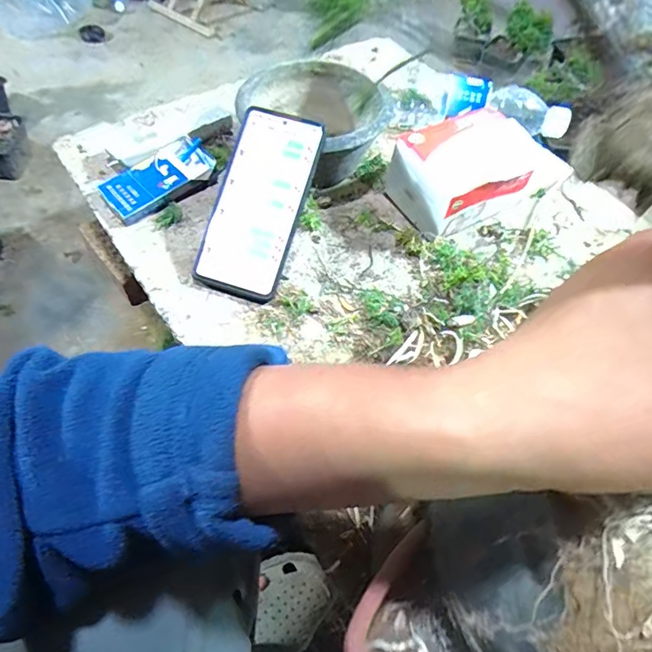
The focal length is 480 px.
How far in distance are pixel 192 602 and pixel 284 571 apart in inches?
14.10

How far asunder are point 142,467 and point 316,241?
320 mm

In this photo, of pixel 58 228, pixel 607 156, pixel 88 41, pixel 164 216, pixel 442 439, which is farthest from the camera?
pixel 88 41

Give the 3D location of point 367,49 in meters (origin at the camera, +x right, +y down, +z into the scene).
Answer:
(0.056, -0.370, 0.646)

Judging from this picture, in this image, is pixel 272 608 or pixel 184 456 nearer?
pixel 184 456

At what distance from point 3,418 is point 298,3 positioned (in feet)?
5.953

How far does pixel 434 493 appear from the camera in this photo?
0.170m

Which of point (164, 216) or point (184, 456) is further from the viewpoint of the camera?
point (164, 216)

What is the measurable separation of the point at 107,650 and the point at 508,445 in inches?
10.71

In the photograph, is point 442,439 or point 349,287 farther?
point 349,287

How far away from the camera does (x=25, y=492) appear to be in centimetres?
20.5

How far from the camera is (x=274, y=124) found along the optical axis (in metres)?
0.434

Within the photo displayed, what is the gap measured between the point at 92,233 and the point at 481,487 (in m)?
0.534

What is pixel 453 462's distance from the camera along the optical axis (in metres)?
0.152

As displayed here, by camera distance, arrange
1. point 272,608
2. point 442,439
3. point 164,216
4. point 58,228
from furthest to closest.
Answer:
point 58,228 → point 272,608 → point 164,216 → point 442,439

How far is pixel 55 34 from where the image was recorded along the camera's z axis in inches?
76.07

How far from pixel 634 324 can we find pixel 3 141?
1744 millimetres

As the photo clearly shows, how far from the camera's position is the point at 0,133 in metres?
1.434

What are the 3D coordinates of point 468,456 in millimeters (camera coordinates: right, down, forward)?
(44, 40, 149)

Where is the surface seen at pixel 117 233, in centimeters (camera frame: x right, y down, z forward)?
(-20.3, -9.0, 47.1)

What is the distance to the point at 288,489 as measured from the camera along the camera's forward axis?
192 mm

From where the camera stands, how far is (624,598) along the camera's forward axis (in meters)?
0.156

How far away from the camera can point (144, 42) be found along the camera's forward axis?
1.639 m
